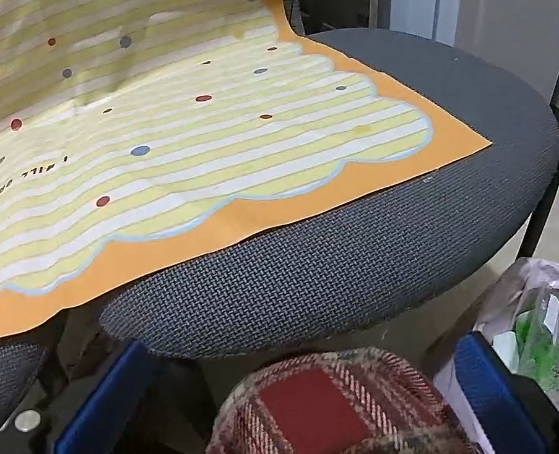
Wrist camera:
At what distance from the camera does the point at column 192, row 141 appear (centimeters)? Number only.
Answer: 27.7
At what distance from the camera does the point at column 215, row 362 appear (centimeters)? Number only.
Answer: 18.7
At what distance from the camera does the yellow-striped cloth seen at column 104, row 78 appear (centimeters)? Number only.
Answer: 39.7
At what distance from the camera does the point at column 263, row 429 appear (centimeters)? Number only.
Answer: 16.2
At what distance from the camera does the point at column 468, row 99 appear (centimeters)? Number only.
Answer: 28.8
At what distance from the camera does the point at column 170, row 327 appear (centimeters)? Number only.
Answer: 17.3
